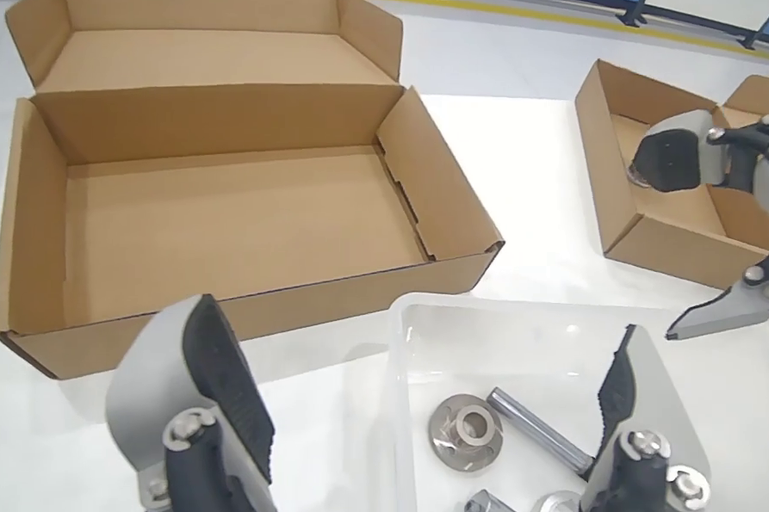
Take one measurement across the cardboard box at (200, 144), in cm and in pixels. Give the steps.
True span ≈ 33.4 cm
Edges: (6, 187), (418, 97)
Span in pixels = √((418 − 6)² + (187 − 97)²) = 422 px
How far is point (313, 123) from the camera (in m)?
0.410
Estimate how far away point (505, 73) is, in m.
1.686
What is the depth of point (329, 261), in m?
0.362
